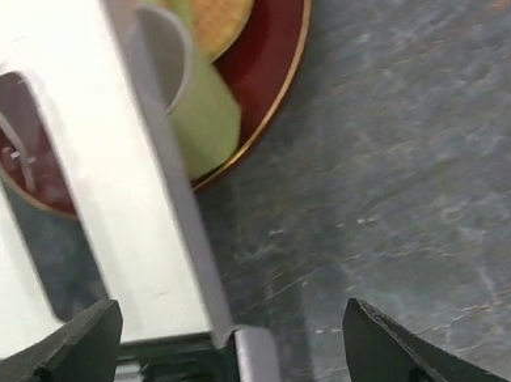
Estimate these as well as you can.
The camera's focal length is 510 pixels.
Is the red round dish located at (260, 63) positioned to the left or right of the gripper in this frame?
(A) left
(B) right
(B) right

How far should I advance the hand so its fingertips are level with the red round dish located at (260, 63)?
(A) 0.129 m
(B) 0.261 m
(B) 0.261 m

